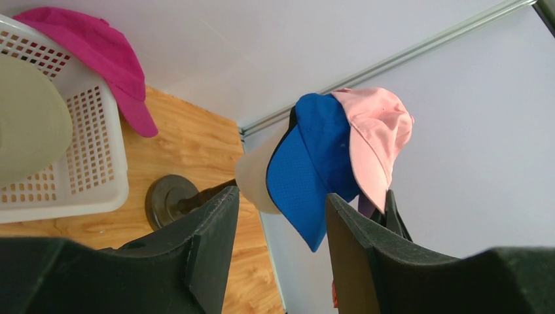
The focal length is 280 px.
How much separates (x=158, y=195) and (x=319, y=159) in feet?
1.187

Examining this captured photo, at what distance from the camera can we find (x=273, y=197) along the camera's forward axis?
14.29 inches

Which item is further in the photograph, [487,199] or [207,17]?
[487,199]

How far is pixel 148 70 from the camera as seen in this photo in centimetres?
64.8

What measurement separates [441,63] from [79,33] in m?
0.889

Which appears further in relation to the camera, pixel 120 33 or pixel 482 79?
pixel 482 79

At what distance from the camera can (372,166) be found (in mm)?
367

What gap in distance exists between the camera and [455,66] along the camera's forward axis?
81.2cm

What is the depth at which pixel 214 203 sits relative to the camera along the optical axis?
0.114m

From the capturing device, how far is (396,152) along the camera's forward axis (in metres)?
0.414

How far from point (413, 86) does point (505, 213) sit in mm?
427

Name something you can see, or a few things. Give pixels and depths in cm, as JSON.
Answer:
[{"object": "round dark base disc", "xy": [165, 196], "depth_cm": 59.0}]

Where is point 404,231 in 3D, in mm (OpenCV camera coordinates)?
(142, 83, 328)

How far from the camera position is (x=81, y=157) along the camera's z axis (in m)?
0.437

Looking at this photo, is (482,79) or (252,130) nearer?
(482,79)

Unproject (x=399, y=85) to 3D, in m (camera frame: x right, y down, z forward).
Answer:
(0.366, -0.233, 0.880)

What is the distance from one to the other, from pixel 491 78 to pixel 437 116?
16.4 cm

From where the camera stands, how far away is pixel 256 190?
42.8cm
